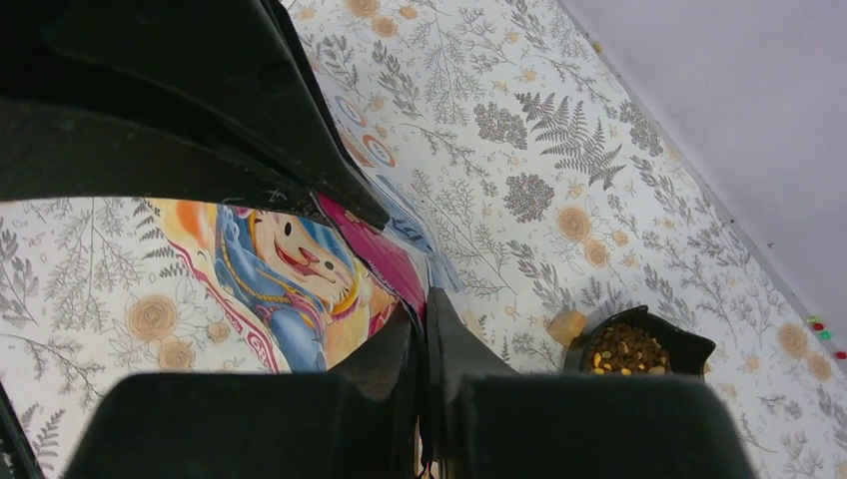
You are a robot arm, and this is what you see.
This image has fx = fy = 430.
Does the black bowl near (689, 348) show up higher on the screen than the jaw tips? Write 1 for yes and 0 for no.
0
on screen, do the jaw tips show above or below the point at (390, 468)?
above
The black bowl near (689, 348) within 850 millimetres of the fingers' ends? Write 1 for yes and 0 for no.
1
